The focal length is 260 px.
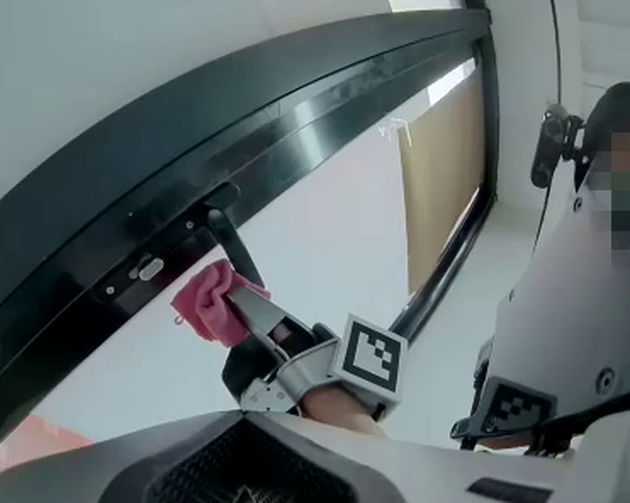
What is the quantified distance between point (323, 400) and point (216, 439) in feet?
0.503

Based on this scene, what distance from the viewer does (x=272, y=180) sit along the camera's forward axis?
0.309 meters

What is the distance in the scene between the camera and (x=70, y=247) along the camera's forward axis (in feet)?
0.516

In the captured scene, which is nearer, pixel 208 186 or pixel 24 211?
pixel 24 211

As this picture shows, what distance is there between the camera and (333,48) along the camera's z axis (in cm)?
32.4

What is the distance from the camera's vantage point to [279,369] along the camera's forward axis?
0.210 metres

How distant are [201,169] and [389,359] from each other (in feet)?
0.829

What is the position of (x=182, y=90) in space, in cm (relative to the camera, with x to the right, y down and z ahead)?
(-11.7, -15.7, 20.2)

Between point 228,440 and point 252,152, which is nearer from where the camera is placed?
point 228,440

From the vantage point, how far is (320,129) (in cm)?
33.8

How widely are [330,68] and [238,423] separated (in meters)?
0.397

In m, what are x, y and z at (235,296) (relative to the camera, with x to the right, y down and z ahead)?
(-0.086, 0.049, 0.268)

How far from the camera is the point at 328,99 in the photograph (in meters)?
0.330

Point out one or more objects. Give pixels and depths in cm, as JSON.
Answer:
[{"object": "cloth", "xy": [208, 301], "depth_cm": 26.0}]

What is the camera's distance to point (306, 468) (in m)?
0.061

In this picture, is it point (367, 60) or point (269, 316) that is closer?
point (269, 316)

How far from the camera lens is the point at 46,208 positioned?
13.5 centimetres

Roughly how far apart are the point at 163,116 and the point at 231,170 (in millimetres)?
89
